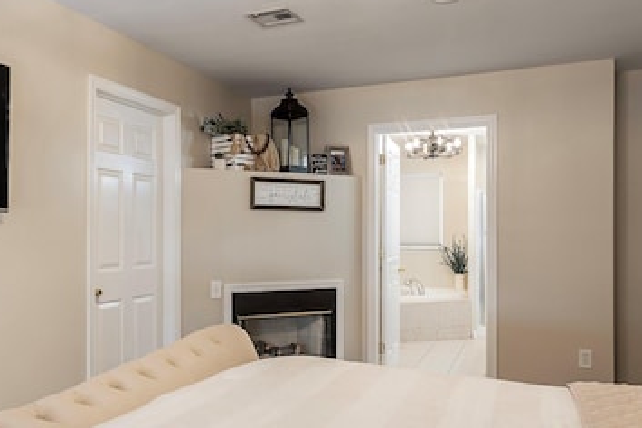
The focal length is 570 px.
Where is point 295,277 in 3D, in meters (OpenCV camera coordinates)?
(-0.20, 0.45, 4.11)

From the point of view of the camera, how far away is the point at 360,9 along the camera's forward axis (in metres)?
2.99

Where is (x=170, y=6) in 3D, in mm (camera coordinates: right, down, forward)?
(-762, -1043, 2843)

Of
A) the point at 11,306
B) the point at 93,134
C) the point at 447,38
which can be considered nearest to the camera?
the point at 11,306

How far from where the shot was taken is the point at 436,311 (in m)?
6.71

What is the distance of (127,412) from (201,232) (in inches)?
96.8

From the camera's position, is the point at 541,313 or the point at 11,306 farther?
the point at 541,313

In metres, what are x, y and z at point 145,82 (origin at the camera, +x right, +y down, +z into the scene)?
(-1.08, -0.81, 3.43)

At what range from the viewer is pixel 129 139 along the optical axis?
3395 millimetres

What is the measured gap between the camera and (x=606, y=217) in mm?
4028

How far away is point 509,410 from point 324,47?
8.30 ft

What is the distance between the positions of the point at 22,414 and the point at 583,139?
3.83 meters

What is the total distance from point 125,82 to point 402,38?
5.32 ft

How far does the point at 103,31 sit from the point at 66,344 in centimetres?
170

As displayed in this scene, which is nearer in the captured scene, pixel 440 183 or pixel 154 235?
pixel 154 235

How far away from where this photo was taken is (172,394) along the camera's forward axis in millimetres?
1482

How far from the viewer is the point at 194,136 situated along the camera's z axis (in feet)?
13.0

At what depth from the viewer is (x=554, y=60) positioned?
4004mm

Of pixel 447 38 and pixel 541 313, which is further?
pixel 541 313

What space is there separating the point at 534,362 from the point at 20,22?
147 inches

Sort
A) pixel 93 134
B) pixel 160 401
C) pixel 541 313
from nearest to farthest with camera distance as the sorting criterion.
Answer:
pixel 160 401 → pixel 93 134 → pixel 541 313

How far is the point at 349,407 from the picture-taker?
5.01 ft

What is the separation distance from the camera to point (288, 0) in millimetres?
2842
